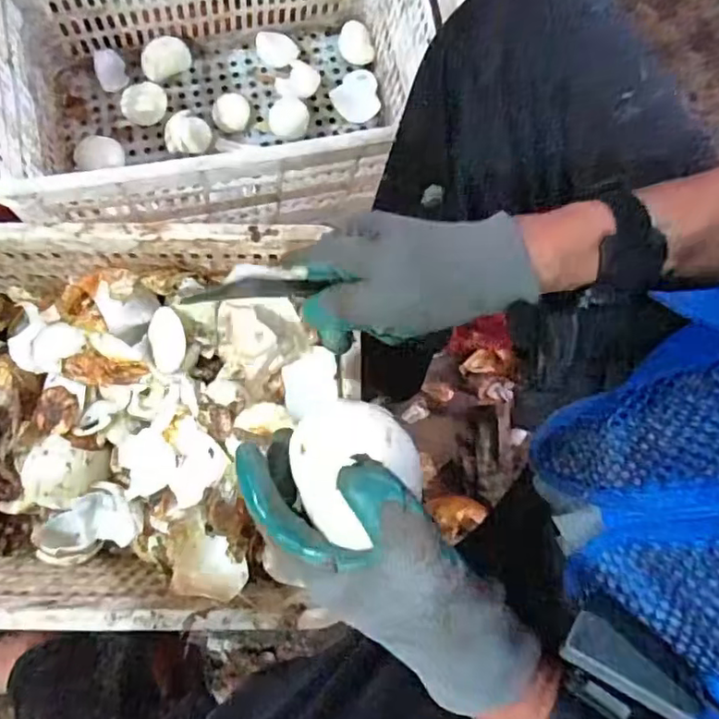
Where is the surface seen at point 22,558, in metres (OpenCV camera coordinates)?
(-0.394, 0.230, 0.649)

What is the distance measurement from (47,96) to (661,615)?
90.5 cm

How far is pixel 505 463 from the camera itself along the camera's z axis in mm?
803

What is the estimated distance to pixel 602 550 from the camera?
1.239ft

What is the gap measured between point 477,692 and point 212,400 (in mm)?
345

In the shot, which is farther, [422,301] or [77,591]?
[77,591]

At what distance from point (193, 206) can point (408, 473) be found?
17.16 inches

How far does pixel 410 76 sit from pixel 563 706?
0.685m

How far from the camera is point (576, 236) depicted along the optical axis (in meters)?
0.369

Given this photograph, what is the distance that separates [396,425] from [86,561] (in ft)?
1.544

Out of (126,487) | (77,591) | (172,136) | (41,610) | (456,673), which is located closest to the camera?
(456,673)

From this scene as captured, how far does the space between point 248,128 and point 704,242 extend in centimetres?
66.1

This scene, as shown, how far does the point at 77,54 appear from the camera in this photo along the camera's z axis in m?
0.804

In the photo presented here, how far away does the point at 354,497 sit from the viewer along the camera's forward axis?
32.8 centimetres

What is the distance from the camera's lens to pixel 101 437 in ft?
2.110

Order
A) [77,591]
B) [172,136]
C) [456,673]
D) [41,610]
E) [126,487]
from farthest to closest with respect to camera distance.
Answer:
1. [172,136]
2. [126,487]
3. [77,591]
4. [41,610]
5. [456,673]

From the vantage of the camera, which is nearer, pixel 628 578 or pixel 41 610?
pixel 628 578

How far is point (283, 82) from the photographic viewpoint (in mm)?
851

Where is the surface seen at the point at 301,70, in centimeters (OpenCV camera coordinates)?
(-9.2, -43.4, 86.2)

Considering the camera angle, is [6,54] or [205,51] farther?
[205,51]

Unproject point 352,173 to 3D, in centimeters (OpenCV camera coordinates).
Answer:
(-1.3, -21.4, 67.1)

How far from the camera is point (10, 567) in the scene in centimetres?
61.3

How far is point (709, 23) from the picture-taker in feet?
3.341
